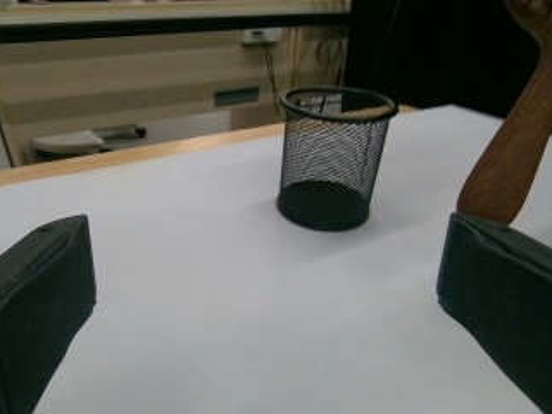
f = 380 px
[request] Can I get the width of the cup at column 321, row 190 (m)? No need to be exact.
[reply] around 0.07 meters
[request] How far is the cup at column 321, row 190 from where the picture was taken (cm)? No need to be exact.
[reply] around 30 centimeters
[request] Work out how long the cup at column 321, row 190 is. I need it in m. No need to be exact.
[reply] around 0.13 meters
